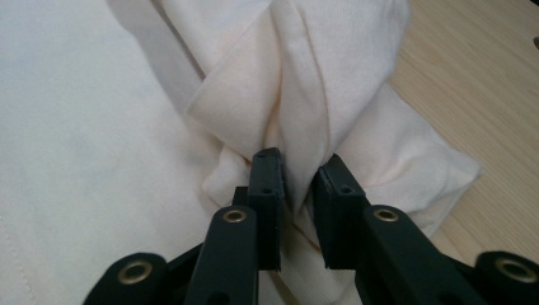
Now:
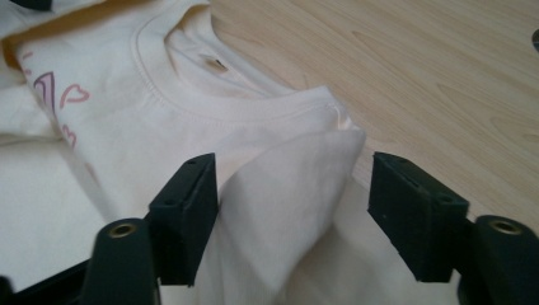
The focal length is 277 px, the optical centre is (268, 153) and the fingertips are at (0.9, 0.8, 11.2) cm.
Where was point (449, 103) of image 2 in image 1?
[476, 56]
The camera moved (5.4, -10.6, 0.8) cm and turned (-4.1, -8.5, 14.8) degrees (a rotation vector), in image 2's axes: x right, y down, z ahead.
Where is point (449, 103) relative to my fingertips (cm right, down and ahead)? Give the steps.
Same point in image 1: (476, 56)
Lens distortion: small
Corrected for the turn = (476, 56) rotated by (4.1, 8.5, -14.8) degrees = (516, -47)
Parallax in y = -47 − 103 = -150 px
Pixels from centre = -47 − 153 = -200 px
Depth = (focal length × move down − pixels from centre × move ahead) ÷ parallax = (277 × (-10.6) − (-200) × 0.8) ÷ (-150) = (-2936.2 − (-160)) ÷ (-150) = -2776.2 ÷ (-150) = 18.5 cm
Right of the camera = (x − centre x) × depth ÷ focal length = (449 − 268) × 18.5 ÷ 277 = 12.1 cm
Down from the camera = (y − centre y) × depth ÷ focal length = (103 − 153) × 18.5 ÷ 277 = -3.3 cm
From the fingertips = (right, down, depth) − fingertips = (12.1, -3.3, 18.5) − (0.9, 0.8, 11.2) = (11.2, -4.1, 7.3) cm
If I closed now, would that point be between the fingertips? no
